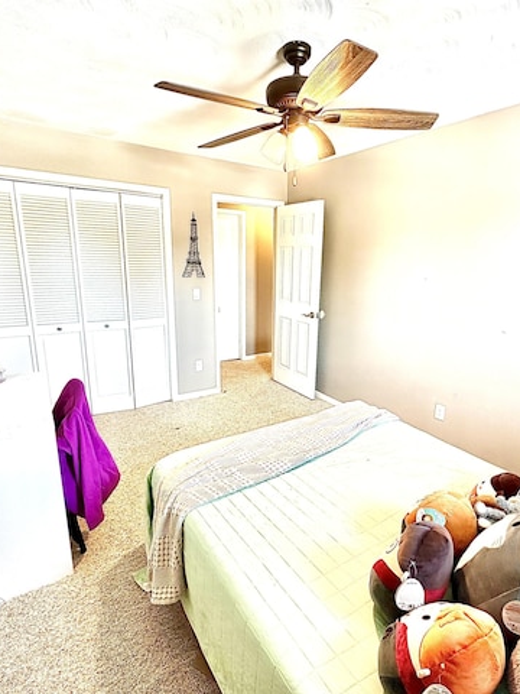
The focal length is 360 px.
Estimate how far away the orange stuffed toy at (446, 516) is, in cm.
102.2
